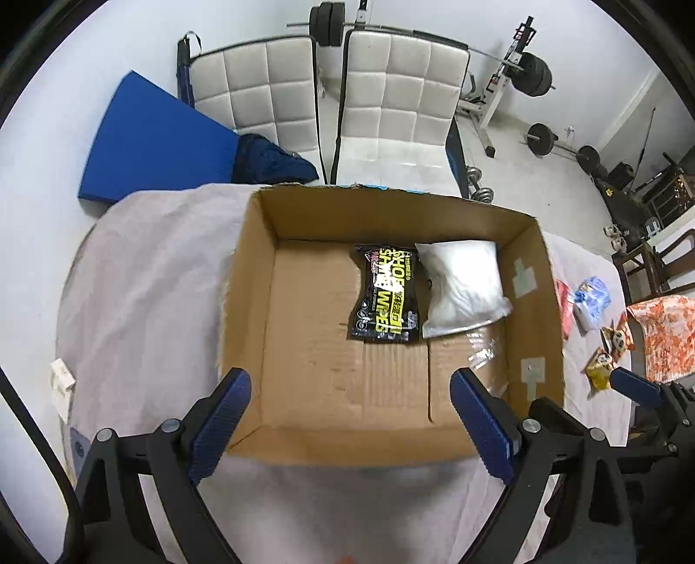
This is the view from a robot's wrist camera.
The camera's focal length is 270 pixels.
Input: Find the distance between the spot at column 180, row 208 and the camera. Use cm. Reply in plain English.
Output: Relative to the camera, the spot at column 180, row 208 sits at a depth of 33.2 centimetres.
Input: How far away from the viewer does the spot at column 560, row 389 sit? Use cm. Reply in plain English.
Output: From the lens, the spot at column 560, row 389 is about 19.8 centimetres away.
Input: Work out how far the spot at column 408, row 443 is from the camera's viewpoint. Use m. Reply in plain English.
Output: The camera sees the spot at column 408, row 443 at a depth of 0.225 metres.
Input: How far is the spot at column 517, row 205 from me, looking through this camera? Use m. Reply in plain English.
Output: Relative to the camera, the spot at column 517, row 205 sits at a depth of 1.317 metres.
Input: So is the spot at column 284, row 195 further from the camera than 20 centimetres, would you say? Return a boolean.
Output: true
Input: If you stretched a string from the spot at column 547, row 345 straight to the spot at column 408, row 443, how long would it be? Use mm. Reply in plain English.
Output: Going straight from the spot at column 547, row 345 to the spot at column 408, row 443 covers 186 millimetres.
